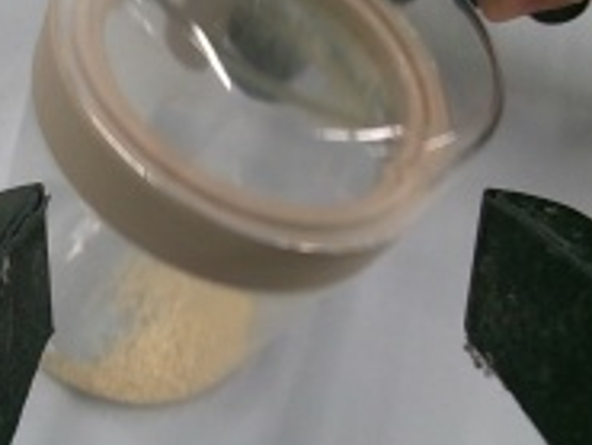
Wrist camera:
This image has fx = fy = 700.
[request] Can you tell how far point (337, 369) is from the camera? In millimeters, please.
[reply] 212
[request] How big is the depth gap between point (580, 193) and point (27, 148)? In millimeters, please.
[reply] 112
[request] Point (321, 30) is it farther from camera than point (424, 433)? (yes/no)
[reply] No.
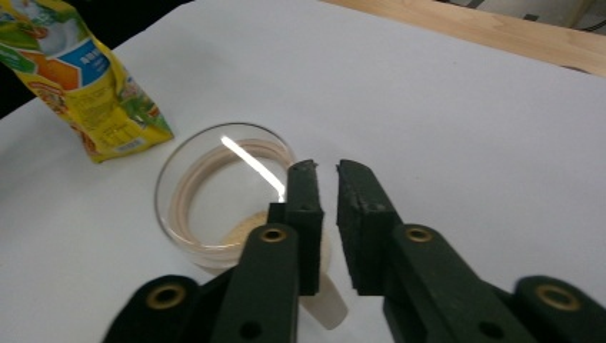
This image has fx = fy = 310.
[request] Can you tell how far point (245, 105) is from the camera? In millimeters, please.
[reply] 350
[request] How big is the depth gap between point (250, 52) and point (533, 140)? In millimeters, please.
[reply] 172
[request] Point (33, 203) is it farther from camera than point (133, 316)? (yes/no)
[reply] Yes.
